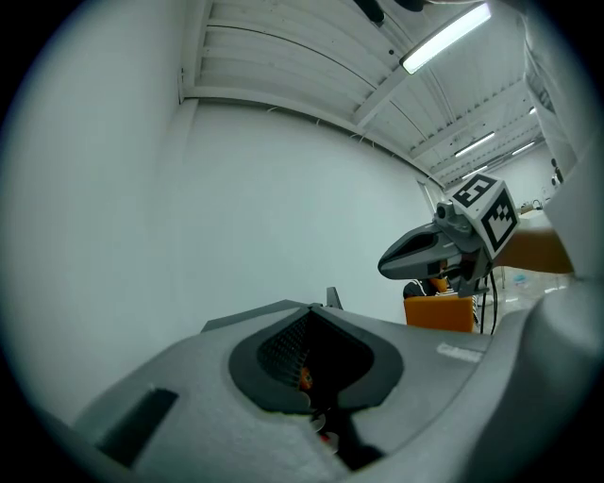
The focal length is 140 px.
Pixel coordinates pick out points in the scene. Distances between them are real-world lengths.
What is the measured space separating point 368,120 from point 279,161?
4.721ft

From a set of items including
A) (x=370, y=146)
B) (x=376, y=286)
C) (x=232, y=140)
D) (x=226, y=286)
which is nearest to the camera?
(x=226, y=286)

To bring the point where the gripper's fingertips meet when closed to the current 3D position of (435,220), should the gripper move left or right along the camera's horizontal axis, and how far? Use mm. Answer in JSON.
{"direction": "right", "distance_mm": 190}

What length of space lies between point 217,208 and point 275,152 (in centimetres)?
64.6

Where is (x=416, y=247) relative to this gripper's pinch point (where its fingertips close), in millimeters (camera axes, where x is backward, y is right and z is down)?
(-69, 158, -43)

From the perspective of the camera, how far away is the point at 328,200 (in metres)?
1.12

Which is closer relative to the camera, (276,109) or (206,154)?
(206,154)

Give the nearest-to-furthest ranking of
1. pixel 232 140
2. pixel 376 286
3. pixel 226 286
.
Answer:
1. pixel 226 286
2. pixel 232 140
3. pixel 376 286

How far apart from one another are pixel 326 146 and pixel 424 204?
8.075 ft

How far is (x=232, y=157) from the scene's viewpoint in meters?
0.84

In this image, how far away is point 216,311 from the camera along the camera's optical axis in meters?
0.59

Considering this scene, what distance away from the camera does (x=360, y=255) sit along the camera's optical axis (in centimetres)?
111.8

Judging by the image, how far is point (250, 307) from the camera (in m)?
0.67

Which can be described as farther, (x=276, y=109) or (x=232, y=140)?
(x=276, y=109)

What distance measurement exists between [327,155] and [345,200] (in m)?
0.53

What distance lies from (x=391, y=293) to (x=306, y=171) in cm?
135.1

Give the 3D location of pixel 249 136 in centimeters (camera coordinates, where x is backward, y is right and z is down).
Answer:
(-95.0, -43.5, -83.5)

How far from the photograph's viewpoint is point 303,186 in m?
1.04

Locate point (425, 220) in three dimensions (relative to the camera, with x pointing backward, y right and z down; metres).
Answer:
(-2.127, 2.204, -0.368)

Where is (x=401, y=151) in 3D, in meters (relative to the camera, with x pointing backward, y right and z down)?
(-2.212, 1.917, -1.757)

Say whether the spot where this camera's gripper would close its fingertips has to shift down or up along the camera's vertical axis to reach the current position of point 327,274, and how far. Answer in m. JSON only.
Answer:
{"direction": "down", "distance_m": 0.172}

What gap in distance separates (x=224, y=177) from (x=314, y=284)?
878 mm

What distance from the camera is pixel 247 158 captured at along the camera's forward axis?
0.89 meters

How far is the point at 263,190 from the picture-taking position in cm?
87.9

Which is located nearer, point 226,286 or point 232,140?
point 226,286

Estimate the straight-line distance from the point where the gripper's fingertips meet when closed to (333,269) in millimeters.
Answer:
881

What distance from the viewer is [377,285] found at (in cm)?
112.7
